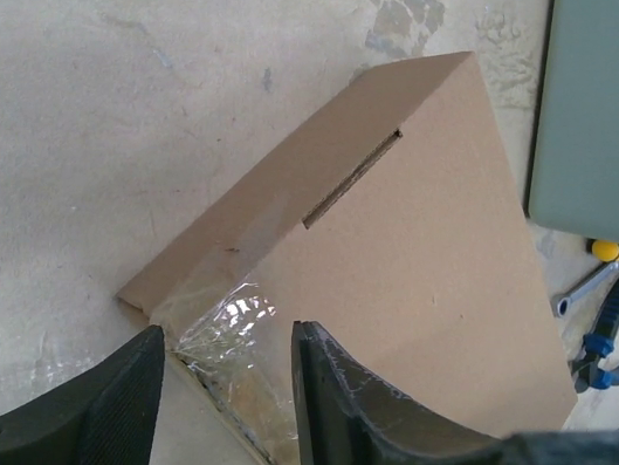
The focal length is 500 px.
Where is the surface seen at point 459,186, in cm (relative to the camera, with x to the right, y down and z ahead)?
(6.7, -2.1, 23.6)

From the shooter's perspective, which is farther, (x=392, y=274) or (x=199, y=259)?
(x=392, y=274)

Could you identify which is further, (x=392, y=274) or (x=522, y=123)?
(x=522, y=123)

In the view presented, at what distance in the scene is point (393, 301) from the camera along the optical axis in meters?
0.218

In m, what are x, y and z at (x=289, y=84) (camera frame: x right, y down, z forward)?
(-0.010, -0.072, 0.247)

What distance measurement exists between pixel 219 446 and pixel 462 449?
8.26 inches

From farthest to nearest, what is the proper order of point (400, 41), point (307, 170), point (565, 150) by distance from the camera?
point (565, 150) → point (400, 41) → point (307, 170)

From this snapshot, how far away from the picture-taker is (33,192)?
0.178m

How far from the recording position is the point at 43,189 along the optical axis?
18.0cm

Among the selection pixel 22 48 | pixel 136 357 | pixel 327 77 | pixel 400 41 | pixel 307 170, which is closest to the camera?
pixel 136 357

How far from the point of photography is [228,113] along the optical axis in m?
0.227

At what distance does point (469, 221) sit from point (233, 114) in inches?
4.79

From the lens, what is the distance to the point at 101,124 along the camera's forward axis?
0.191 meters

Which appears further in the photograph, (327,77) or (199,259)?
(327,77)

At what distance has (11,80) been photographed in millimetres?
169

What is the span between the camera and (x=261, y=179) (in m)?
0.223

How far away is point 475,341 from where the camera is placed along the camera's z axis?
0.866 feet

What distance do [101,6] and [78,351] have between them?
136 millimetres

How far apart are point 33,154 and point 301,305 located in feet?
0.372

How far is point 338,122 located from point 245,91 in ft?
0.149

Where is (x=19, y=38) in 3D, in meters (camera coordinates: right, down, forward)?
(-0.103, -0.069, 0.169)

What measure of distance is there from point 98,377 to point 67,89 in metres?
0.129

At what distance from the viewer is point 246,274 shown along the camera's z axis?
16.8 cm
